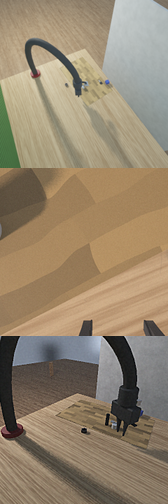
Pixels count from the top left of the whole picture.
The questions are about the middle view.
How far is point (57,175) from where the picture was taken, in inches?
about 6.0 in

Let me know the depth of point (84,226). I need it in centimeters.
about 15.7 cm

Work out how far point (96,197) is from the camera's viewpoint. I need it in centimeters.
about 15.3 cm

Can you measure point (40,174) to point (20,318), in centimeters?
about 10.0 cm

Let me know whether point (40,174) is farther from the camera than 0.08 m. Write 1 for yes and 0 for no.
1

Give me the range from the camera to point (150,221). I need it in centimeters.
about 15.4 cm

